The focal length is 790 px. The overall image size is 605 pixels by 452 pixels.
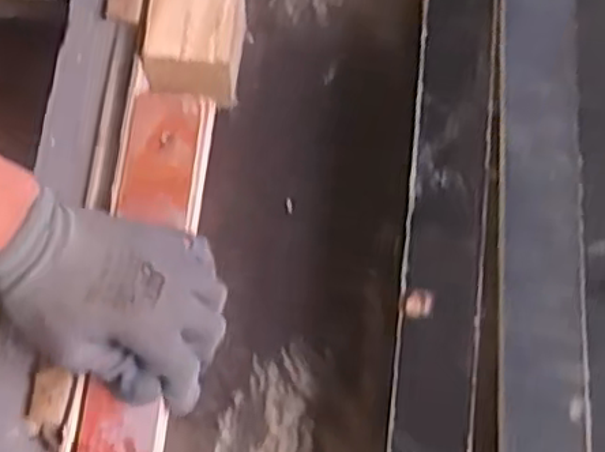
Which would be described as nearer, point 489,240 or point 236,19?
point 489,240

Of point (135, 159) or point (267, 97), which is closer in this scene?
point (135, 159)

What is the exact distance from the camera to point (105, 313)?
1.447 ft

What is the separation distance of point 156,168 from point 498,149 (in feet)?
0.747

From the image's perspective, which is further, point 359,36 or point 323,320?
point 359,36

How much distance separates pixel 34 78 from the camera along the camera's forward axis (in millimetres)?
711

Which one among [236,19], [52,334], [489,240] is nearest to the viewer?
[52,334]

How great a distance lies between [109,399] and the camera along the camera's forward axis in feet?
1.571

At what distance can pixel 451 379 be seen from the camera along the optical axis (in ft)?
1.568

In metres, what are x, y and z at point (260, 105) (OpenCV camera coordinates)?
(-0.033, -0.092, 0.619)

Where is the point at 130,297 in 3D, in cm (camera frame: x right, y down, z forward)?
(-10.0, 4.2, 45.1)

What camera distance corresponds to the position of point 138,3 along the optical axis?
22.78 inches

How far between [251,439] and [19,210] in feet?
0.702

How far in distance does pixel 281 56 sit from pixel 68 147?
191 millimetres

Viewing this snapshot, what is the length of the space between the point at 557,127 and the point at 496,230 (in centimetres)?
8.7

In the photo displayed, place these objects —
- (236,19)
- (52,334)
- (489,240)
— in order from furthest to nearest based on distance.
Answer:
(236,19) → (489,240) → (52,334)

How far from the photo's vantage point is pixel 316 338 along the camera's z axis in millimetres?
548

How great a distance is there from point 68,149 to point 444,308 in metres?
0.274

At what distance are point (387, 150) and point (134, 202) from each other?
0.194 m

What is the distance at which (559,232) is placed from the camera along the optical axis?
510 millimetres

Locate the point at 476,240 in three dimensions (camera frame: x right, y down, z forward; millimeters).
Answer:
(108, 10, 503)

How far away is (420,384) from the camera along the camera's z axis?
1.573 feet

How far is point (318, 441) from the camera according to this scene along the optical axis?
51.6 cm
